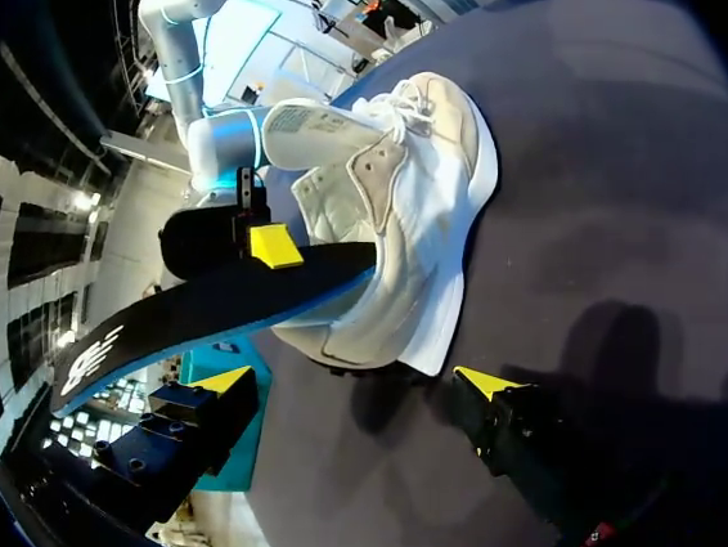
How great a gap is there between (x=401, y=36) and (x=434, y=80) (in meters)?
2.362

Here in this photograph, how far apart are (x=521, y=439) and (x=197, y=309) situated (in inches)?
5.41

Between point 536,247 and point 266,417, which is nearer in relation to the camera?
point 536,247

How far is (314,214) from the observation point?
20.4 cm

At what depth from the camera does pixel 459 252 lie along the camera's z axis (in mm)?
191

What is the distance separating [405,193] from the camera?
0.152 meters

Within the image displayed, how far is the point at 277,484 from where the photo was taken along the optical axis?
12.58 inches

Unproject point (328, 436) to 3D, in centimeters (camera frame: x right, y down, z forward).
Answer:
(-3.8, 18.4, 26.5)

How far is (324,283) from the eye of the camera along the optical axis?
5.63 inches

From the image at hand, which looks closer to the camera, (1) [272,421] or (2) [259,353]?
(1) [272,421]

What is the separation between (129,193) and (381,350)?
779.9cm

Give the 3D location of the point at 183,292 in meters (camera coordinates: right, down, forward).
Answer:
(-0.097, 0.011, 0.123)

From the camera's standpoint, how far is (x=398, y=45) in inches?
66.02

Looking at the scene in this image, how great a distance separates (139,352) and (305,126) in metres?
0.150

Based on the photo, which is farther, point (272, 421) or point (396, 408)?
point (272, 421)

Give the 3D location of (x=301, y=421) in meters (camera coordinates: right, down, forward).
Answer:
(-0.081, 0.195, 0.314)

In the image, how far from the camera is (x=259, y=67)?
8.432ft

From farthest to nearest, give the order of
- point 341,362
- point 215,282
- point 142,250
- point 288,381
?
point 142,250 → point 288,381 → point 341,362 → point 215,282

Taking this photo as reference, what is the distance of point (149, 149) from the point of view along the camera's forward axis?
179.48 inches

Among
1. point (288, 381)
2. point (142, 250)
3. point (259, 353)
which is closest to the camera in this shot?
point (288, 381)

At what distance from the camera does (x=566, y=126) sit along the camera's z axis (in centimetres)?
14.4

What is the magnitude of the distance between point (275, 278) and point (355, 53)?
392.3 cm

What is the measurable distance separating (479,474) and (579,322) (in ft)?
0.386
